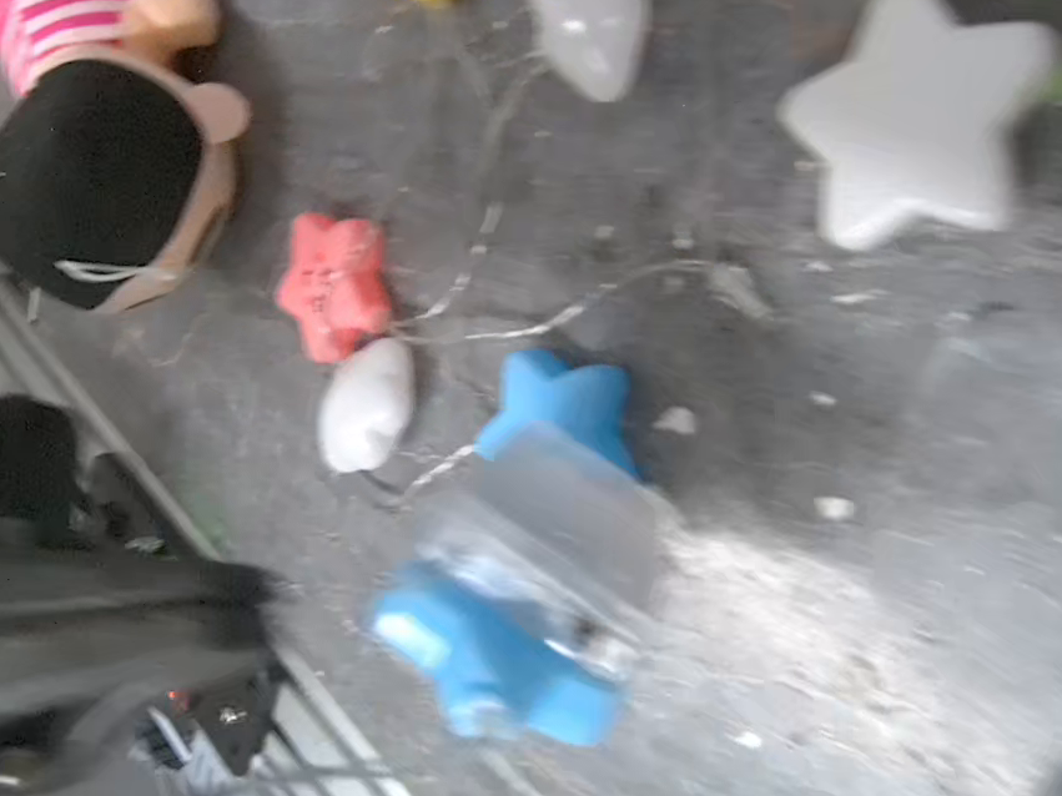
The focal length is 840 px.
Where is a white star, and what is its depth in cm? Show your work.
Pixel: (902, 116)
Edge pixels: (800, 83), (1006, 139)
Span in pixels = sqrt((1006 - 800)**2 + (139 - 83)**2) = 213 px
Actual span ~ 4.9 cm
Depth = focal length * actual span / span in pixels = 840 * 4.9 / 213 = 19.3 cm
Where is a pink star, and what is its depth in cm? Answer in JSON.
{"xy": [337, 298], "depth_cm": 33.4}
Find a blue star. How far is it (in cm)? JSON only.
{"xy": [562, 397], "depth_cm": 26.4}
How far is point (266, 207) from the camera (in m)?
0.39
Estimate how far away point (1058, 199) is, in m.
0.19
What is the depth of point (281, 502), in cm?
39.9
